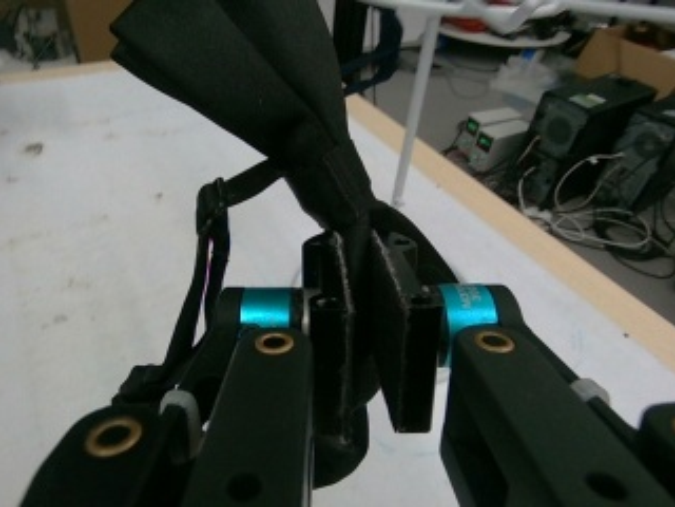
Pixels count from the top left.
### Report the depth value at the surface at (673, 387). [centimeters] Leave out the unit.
30.6

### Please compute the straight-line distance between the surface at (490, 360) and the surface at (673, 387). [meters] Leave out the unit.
0.316

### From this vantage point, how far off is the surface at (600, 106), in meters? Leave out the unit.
1.393

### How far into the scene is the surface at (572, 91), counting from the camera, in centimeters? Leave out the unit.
145.9

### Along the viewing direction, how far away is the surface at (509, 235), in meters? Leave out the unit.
0.441

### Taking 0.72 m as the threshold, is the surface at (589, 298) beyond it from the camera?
No

